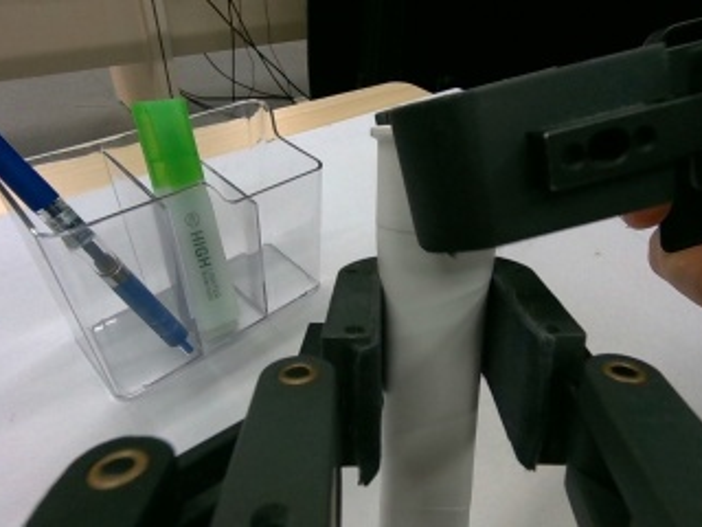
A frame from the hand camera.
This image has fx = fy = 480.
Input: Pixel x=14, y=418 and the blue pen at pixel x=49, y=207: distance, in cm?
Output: 10.1 centimeters.
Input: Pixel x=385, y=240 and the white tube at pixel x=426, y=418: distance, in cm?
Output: 3.3 centimeters.
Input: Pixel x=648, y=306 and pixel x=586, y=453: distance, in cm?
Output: 29.0 centimeters.
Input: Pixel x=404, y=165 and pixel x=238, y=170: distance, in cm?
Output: 21.9 centimeters.
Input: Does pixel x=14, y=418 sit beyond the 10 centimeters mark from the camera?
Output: Yes.
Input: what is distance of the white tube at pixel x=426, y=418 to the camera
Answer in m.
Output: 0.086 meters.
